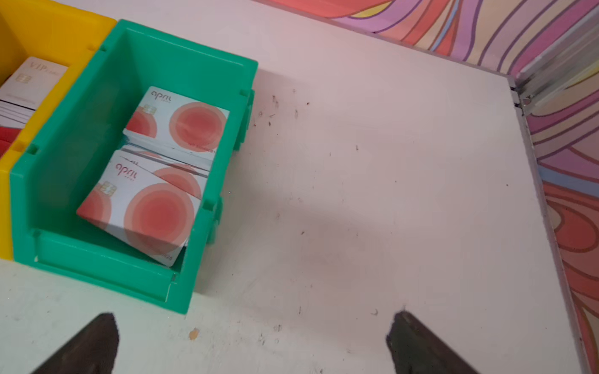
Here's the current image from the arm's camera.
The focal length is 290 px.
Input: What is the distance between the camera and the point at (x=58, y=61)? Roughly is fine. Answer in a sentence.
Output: The point at (x=58, y=61) appears at a camera distance of 9 inches.
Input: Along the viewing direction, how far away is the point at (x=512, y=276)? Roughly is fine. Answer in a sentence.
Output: In camera coordinates, the point at (x=512, y=276) has a depth of 12 inches.
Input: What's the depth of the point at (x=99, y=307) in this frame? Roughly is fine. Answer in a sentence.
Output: From where the picture was taken, the point at (x=99, y=307) is about 8 inches away.
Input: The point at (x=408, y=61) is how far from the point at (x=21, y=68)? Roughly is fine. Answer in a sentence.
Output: The point at (x=21, y=68) and the point at (x=408, y=61) are 17 inches apart.
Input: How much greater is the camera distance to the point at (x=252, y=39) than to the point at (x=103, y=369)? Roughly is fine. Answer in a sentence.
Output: The extra depth of the point at (x=252, y=39) over the point at (x=103, y=369) is 10 inches.
